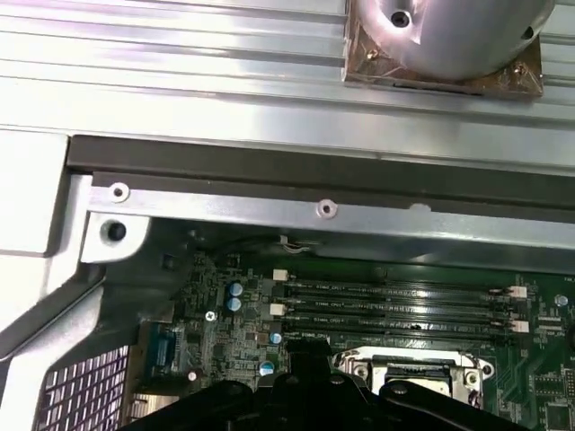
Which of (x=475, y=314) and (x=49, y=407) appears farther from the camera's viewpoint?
(x=475, y=314)

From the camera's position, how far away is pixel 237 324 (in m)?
0.227

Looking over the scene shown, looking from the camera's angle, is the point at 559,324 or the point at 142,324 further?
the point at 559,324

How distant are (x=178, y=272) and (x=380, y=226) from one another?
0.110m

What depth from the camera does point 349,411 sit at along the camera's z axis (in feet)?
0.311

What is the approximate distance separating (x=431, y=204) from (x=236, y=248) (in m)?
0.153

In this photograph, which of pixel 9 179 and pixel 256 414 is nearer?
pixel 9 179

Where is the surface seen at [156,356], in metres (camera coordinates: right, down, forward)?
(-0.079, 0.082, 0.212)

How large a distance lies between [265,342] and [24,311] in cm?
16.0

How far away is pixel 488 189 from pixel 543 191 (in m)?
0.014

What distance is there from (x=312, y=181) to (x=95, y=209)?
0.171 ft

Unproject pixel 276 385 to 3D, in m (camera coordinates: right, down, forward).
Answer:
(-0.004, 0.052, 0.111)

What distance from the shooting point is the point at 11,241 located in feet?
0.261

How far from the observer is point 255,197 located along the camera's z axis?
0.282ft

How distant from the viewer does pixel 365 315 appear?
229mm

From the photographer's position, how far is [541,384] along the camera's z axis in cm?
22.6

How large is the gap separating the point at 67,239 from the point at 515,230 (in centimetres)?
10.9

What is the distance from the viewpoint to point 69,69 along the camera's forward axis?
0.251 metres

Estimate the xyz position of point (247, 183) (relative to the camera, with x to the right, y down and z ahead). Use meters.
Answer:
(-0.010, -0.009, 0.087)

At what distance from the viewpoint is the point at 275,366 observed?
0.222 m

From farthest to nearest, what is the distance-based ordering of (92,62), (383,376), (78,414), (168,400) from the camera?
(92,62) → (383,376) → (168,400) → (78,414)

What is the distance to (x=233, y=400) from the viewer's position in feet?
0.331

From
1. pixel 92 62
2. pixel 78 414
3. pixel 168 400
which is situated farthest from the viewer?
pixel 92 62
